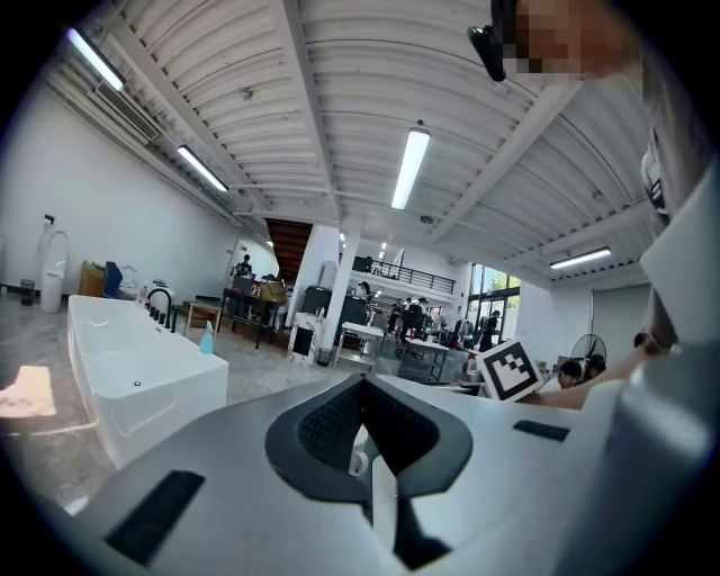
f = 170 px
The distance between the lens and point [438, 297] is 17.8 feet.
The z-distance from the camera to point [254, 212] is 11.1 feet.
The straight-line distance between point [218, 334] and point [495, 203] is 16.1 feet.
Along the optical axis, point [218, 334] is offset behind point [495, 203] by 2.2 feet.
